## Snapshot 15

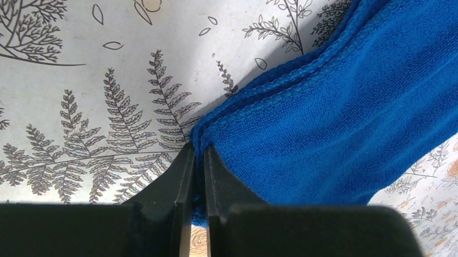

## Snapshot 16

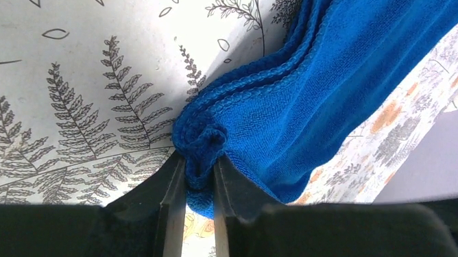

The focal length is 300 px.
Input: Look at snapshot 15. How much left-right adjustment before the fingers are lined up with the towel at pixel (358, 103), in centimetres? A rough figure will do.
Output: Right by 9 cm.
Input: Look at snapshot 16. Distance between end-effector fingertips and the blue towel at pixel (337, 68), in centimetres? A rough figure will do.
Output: 10 cm.
